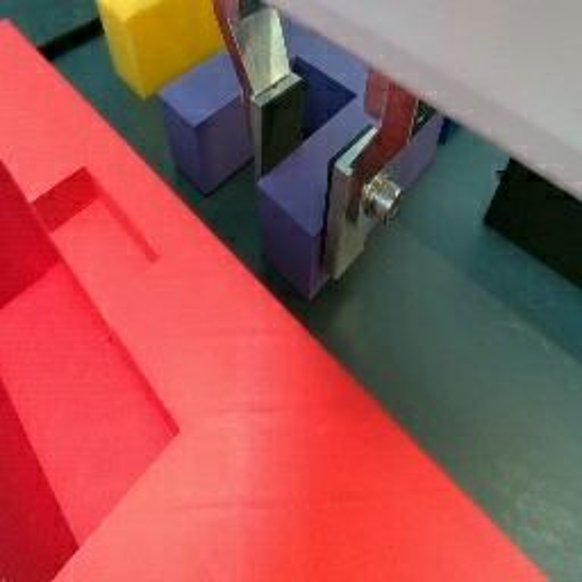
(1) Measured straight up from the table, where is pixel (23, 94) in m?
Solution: 0.054
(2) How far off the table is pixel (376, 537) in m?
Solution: 0.053
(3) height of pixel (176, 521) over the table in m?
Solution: 0.053
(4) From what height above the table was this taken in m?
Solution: 0.121
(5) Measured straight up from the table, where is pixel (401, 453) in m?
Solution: 0.053
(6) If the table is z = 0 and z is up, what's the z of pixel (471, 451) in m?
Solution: 0.000
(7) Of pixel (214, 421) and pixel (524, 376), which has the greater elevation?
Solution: pixel (214, 421)
